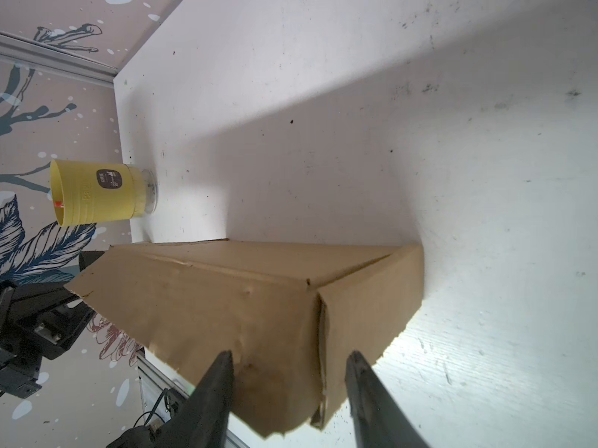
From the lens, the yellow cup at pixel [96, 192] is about 45.8 cm away.
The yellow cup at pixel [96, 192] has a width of 10.4 cm.
